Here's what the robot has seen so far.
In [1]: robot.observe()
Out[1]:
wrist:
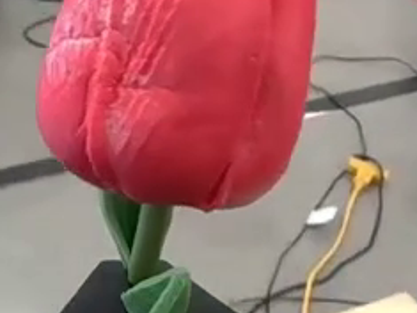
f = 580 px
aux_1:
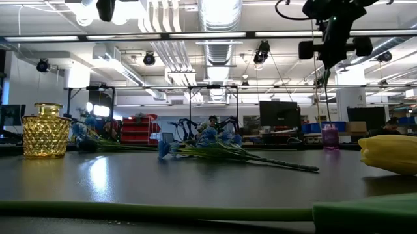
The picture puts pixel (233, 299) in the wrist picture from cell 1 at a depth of 4.6 ft.
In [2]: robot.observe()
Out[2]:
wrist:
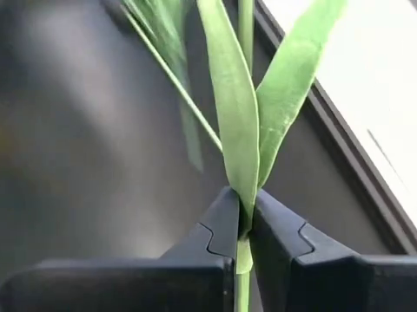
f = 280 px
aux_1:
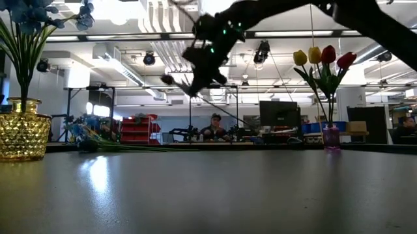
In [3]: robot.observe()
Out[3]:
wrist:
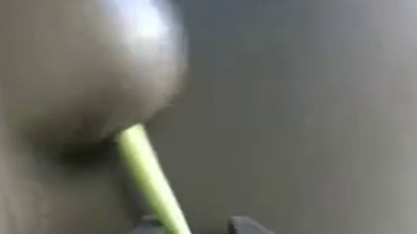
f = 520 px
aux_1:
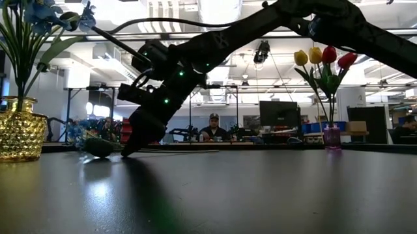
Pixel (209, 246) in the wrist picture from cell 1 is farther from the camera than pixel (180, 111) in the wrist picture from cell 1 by 4.7 ft.
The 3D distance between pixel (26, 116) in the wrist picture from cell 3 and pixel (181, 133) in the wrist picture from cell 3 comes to 0.1 ft.
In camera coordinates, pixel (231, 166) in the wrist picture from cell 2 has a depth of 0.3 ft.
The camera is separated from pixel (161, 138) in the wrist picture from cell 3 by 0.3 ft.
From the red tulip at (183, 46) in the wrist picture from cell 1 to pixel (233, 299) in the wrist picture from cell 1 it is 4.5 ft.
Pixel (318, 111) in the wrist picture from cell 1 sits 6.4 ft from the camera.
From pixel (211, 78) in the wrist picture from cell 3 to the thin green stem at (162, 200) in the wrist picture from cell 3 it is 0.1 ft.
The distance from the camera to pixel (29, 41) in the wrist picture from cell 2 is 1.1 ft.
